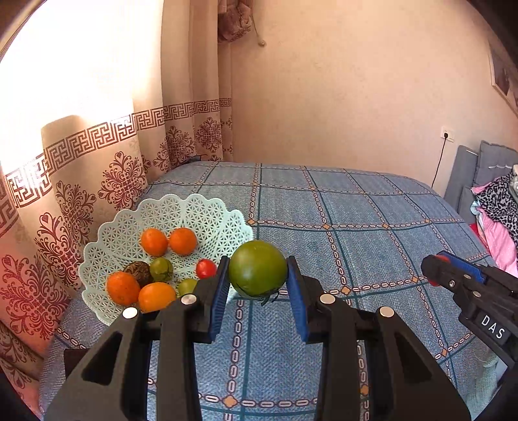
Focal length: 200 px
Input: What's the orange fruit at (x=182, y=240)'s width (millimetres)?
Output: 37 millimetres
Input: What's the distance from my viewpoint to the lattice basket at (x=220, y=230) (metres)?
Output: 0.267 metres
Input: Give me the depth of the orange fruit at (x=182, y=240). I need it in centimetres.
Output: 24.0 centimetres
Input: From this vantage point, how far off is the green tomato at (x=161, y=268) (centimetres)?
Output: 20.4 centimetres
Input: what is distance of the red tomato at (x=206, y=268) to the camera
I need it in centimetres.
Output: 21.4 centimetres
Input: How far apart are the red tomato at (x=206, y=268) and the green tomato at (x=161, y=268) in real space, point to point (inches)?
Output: 2.1 inches
